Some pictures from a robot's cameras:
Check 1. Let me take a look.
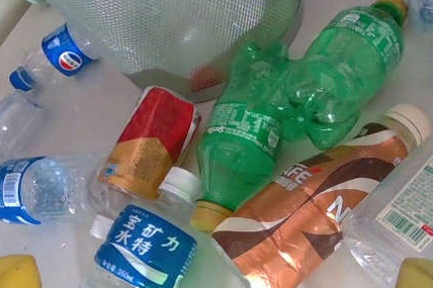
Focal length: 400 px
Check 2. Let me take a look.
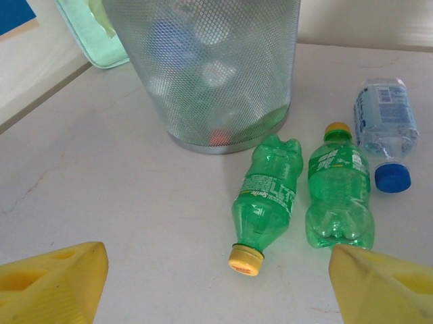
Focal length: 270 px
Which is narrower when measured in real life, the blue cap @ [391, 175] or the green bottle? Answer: The blue cap
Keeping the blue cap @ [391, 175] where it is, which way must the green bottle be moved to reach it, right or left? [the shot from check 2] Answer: Right
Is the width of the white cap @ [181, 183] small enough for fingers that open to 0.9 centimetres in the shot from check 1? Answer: No
